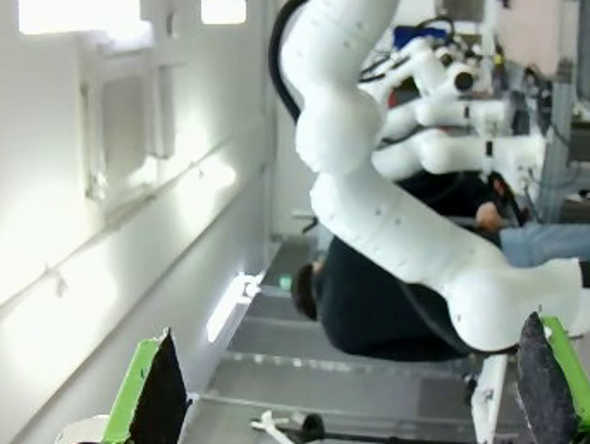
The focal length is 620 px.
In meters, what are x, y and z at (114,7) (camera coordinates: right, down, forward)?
(-0.880, -1.021, 2.842)

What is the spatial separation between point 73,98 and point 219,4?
5.779ft

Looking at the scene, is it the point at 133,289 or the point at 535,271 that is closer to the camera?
the point at 535,271

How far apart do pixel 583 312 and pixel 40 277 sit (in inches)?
86.14

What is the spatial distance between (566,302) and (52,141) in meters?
2.208

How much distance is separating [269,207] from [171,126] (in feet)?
6.845

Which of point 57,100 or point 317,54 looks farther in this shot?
point 57,100

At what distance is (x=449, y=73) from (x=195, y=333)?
272.7cm

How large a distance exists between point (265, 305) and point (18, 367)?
115.79 inches

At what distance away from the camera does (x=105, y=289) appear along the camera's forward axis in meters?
2.958

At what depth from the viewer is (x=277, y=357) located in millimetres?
4784

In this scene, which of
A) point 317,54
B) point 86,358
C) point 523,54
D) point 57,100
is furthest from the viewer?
point 86,358

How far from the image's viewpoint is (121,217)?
10.209ft

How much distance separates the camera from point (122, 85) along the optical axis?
9.829 feet

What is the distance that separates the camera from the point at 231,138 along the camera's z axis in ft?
14.443

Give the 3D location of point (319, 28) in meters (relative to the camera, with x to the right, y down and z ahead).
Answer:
(0.028, -0.233, 0.737)

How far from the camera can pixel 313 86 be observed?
75.5 centimetres

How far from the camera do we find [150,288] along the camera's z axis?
3397 millimetres

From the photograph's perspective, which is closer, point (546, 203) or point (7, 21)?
point (546, 203)

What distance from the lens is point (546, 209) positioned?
1.659 meters

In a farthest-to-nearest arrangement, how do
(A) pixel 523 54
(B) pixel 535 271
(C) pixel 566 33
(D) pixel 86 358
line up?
(D) pixel 86 358 → (A) pixel 523 54 → (C) pixel 566 33 → (B) pixel 535 271

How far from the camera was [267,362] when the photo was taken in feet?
15.598

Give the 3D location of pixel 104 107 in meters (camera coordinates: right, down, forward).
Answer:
(-0.900, -0.527, 2.842)
